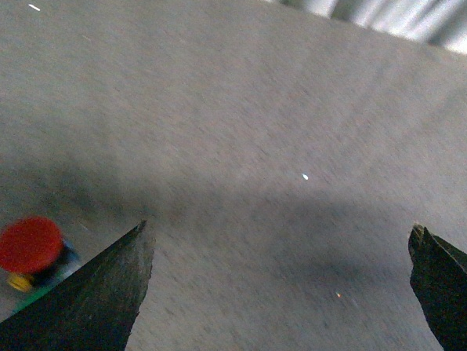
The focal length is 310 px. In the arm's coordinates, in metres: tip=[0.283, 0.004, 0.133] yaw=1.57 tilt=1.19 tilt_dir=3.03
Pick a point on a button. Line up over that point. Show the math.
Button: pixel (30, 246)
Spot straight below the gripper: (191, 334)
Error right in the image ~ -0.110 m
Error up in the image ~ 0.027 m
Image right, in the arm's axes = (cos(yaw), sin(yaw)) = (cos(1.57), sin(1.57)) = (0.001, 1.000)
Image up, in the arm's axes = (-sin(yaw), cos(yaw)) = (-1.000, 0.001)
Move = error right * image right + error up * image up = -0.110 * (0.001, 1.000) + 0.027 * (-1.000, 0.001) = (-0.027, -0.110) m
Target = tip + move = (0.283, 0.004) + (-0.027, -0.110) = (0.256, -0.106) m
Distance to move = sqrt((-0.027)**2 + (-0.110)**2) = 0.113 m
Lined up already (within 0.02 m)? 0.113 >= 0.02, so no
